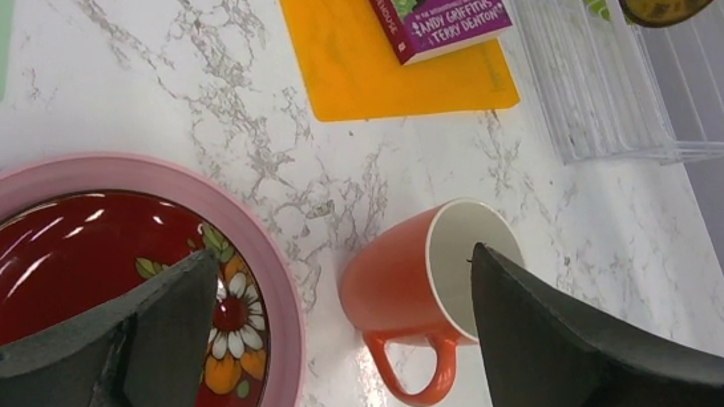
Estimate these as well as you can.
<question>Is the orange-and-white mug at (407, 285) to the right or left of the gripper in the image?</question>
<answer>right</answer>
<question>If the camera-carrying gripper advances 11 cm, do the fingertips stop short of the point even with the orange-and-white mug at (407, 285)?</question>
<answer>no</answer>
